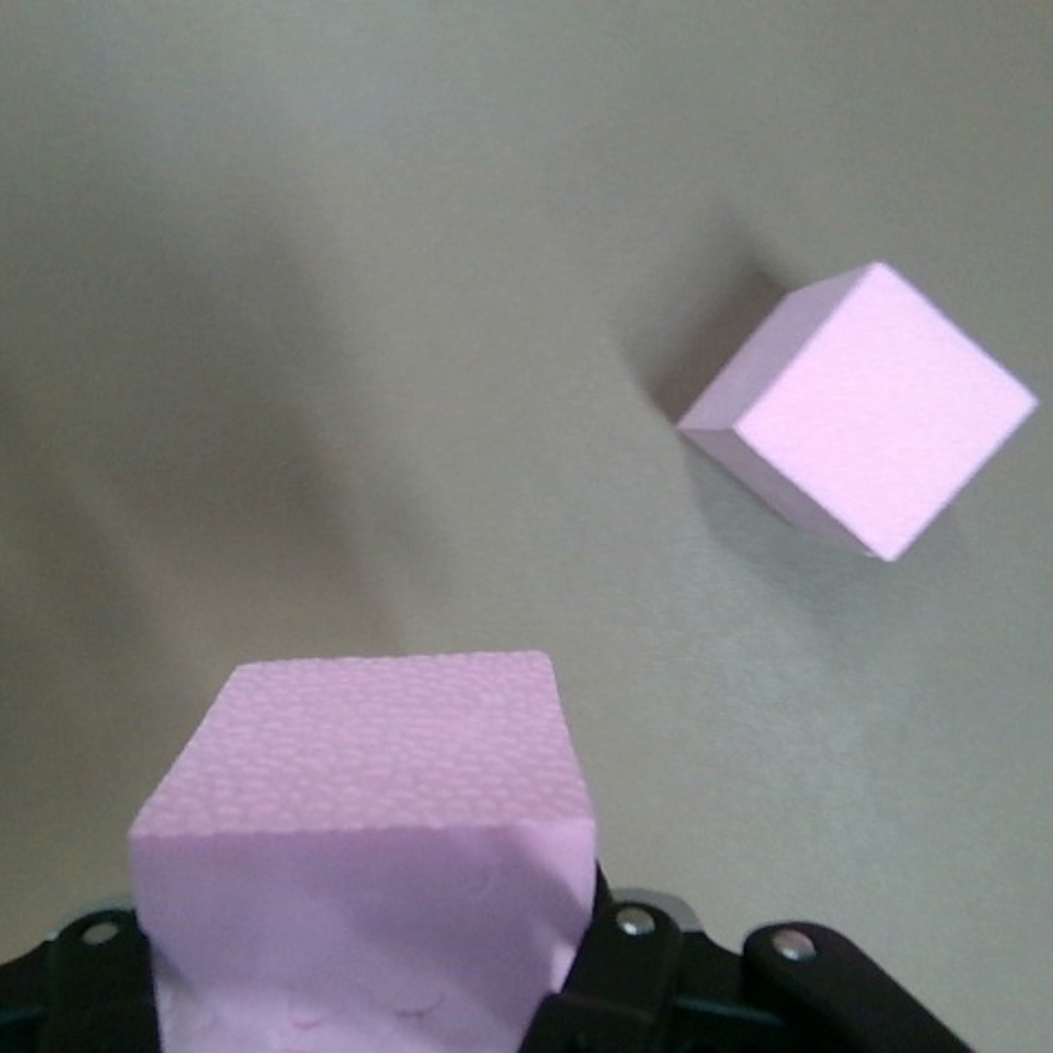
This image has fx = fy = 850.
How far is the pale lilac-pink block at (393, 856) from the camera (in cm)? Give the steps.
True size: about 5.8 cm
Opposite edges: (133, 866), (595, 849)
Size in pixels = sqrt((595 - 133)^2 + (866 - 849)^2) = 462 px
Distance from the camera = focal length * true size / size in pixels = 850 * 5.8 / 462 = 10.7 cm
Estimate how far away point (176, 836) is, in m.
0.104
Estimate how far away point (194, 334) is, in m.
0.294
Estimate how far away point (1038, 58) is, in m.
0.274
